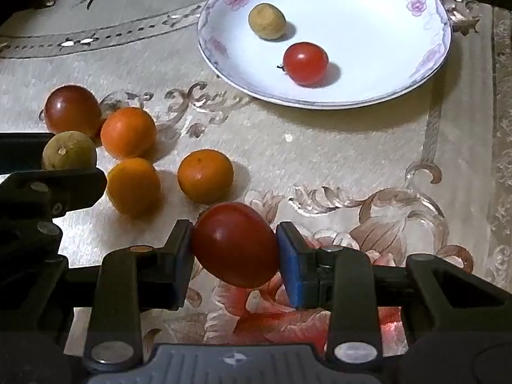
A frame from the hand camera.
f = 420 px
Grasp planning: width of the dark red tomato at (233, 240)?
Around 31 mm

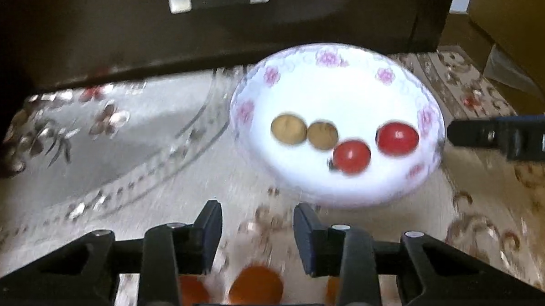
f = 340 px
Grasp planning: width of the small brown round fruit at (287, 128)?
Around 28 mm

